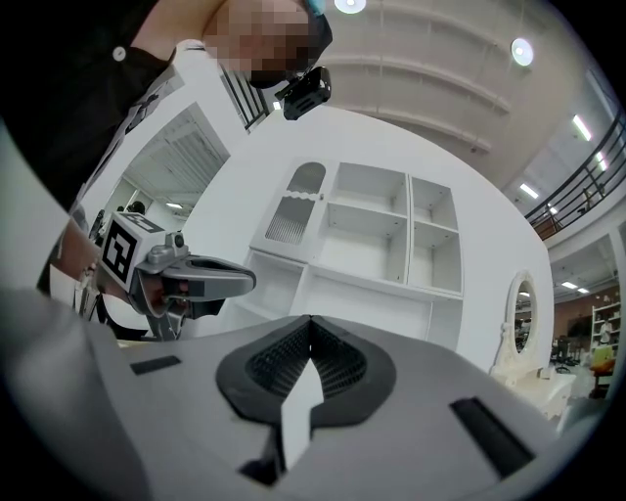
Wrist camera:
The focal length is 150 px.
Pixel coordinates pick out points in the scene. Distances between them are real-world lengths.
A straight line from the point at (186,231) to the point at (373,153) would be 1.895 m long.
Comparing how far the point at (201,249) and the point at (394,132) are from the camera, the farther is the point at (394,132).
The distance of the point at (424,242) from the point at (394,132) is about 1.378 m.
As the crow flies, the point at (209,151) to the point at (201,249) is 1.708 m.
From where the picture was taken, the point at (373,153) is about 1.157 m away.
The point at (424,242) appears at a camera distance of 0.721 m.
